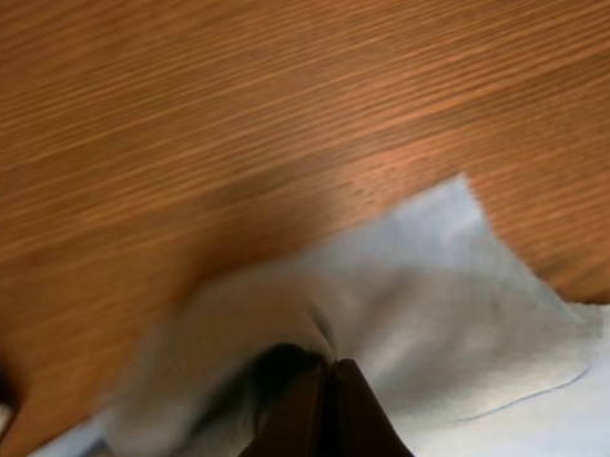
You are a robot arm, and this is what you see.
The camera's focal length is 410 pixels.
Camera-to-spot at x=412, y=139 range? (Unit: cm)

~20.9 cm

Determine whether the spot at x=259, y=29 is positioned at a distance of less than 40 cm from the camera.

yep

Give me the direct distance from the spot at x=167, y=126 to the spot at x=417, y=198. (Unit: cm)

~13.2 cm

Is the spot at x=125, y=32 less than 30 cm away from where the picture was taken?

yep

